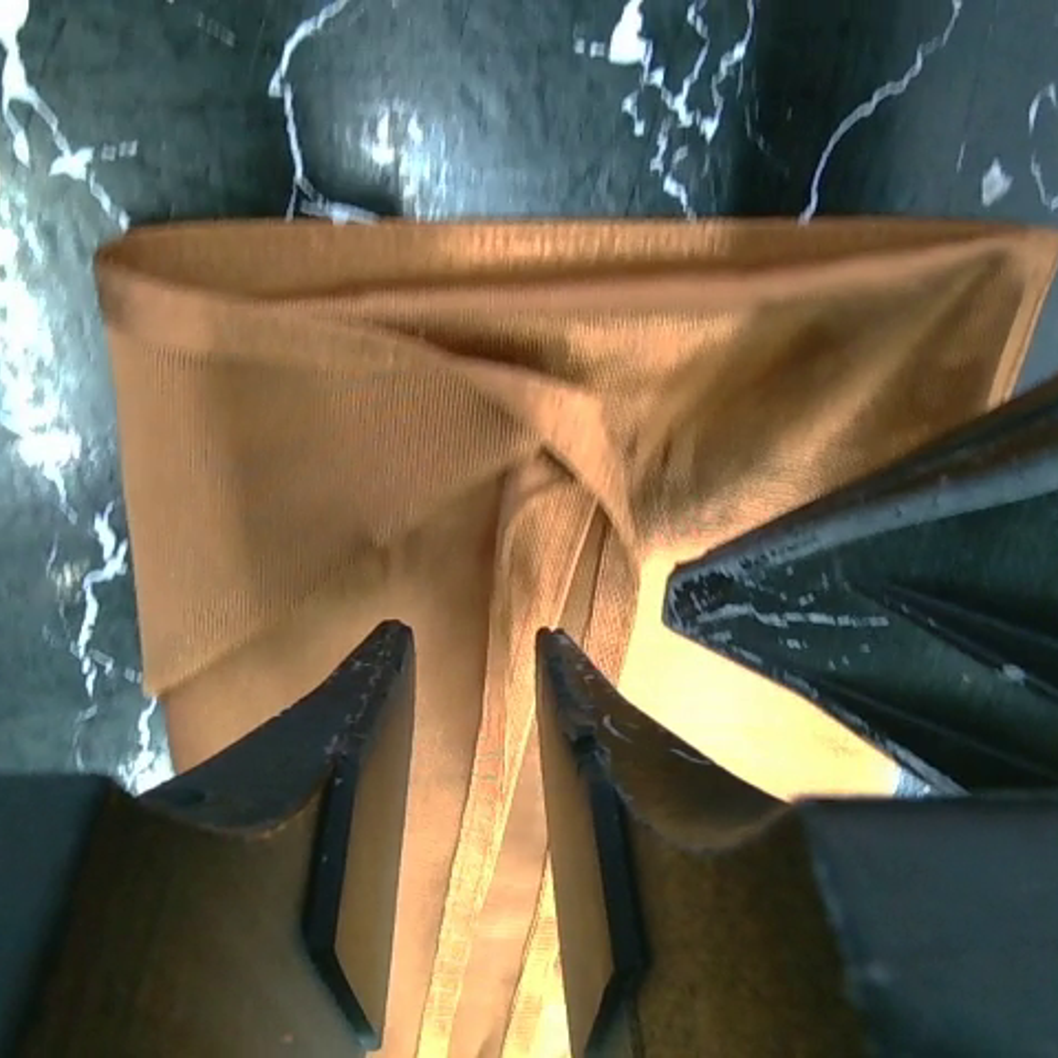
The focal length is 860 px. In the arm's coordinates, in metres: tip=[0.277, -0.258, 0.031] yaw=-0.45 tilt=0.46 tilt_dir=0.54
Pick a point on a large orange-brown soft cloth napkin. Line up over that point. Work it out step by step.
Large orange-brown soft cloth napkin: pixel (466, 430)
Spot straight below the gripper: (456, 598)
Error right in the picture ≈ 0.001 m
Error up in the picture ≈ 0.034 m
Picture right, in the arm's axes = (cos(yaw), sin(yaw)) = (cos(-0.45), sin(-0.45)) = (0.900, -0.435)
Picture up, in the arm's axes = (-sin(yaw), cos(yaw)) = (0.435, 0.900)
Move = error right · picture right + error up · picture up = 0.001 · (0.900, -0.435) + 0.034 · (0.435, 0.900) = (0.016, 0.030) m
Target = tip + move = (0.277, -0.258) + (0.016, 0.030) = (0.293, -0.228) m
Length of the move = √(0.016² + 0.030²) = 0.034 m
Lined up already (within 0.02 m)? 0.034 ≥ 0.02, so no
